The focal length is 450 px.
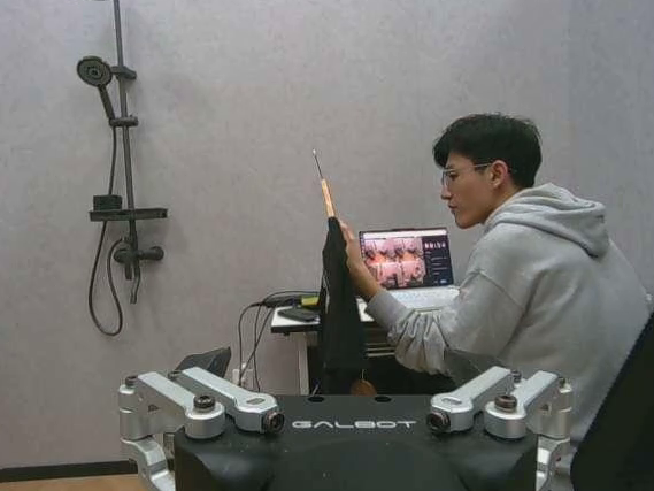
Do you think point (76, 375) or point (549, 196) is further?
point (76, 375)

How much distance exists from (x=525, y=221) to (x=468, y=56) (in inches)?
50.15

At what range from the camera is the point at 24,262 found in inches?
72.16

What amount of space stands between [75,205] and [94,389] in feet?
2.576

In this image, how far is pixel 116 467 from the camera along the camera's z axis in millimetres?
1890

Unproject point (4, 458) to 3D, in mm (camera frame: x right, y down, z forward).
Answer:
(-1391, 917, 1877)

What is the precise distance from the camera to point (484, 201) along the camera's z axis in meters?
1.024

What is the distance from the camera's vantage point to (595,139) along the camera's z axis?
176.6cm

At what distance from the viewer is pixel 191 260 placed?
1875mm

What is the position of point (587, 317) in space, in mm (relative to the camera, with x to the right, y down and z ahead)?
(476, 132, 826)

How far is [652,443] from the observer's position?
74.9 centimetres

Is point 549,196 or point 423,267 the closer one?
point 549,196

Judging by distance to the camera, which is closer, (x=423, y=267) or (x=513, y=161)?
(x=513, y=161)

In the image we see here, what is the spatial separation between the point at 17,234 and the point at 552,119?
2292 millimetres

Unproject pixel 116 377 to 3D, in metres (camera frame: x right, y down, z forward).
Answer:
(-0.886, 0.557, 1.858)

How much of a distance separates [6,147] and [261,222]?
1.083 m

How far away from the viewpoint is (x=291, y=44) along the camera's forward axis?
1.843 m

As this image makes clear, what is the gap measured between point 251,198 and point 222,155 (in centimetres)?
21.0

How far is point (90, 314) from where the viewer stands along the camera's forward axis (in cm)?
186.2

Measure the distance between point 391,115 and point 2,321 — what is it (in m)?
1.843

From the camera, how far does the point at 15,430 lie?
187.3cm
